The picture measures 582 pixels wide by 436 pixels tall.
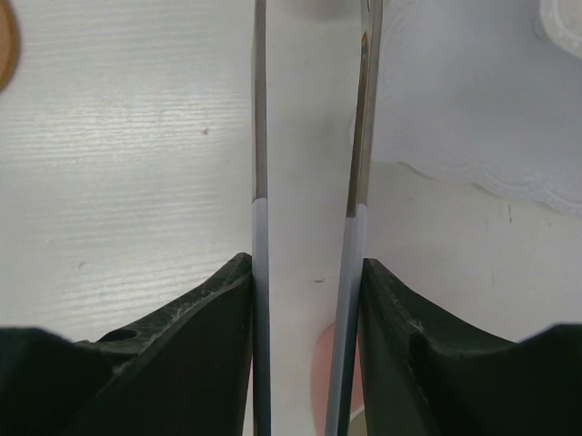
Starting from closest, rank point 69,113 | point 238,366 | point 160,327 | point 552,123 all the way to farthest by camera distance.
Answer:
point 160,327 < point 238,366 < point 69,113 < point 552,123

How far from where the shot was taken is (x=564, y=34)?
0.112 metres

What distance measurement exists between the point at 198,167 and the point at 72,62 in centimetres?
9.3

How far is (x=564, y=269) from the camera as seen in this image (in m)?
0.300

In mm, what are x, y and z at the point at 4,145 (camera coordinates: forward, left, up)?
(239, 169, 43)

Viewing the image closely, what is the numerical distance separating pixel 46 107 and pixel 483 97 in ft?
0.916

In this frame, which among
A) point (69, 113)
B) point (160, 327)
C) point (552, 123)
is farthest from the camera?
point (552, 123)

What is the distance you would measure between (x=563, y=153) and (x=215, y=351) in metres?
0.298

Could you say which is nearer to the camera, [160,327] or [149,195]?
[160,327]

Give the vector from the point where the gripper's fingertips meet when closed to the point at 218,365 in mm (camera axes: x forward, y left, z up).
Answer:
(-63, 22, -14)

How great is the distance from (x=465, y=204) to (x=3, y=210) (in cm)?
30.4

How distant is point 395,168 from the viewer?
0.269 m

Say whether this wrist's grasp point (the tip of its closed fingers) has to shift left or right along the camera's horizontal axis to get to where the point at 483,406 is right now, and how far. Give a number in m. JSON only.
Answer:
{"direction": "right", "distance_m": 0.017}

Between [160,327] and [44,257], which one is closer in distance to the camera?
[160,327]

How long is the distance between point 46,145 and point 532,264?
349mm

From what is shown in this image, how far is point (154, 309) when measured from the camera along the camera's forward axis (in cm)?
27.0

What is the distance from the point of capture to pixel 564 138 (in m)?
0.273

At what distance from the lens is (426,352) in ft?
0.195

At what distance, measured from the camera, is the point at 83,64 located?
23.6 centimetres

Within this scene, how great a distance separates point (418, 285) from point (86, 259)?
0.754ft

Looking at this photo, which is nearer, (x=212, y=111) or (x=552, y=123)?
(x=212, y=111)

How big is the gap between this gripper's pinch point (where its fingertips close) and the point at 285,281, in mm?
130

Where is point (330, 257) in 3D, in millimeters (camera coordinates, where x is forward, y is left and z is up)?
(277, -28, -28)

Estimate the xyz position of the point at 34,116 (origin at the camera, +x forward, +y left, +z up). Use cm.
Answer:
(23.8, 15.1, 6.0)

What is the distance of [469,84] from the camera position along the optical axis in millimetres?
261

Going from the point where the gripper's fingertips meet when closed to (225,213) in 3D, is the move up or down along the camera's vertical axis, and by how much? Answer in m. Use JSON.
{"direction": "up", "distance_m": 0.020}

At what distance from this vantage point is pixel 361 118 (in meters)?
0.260
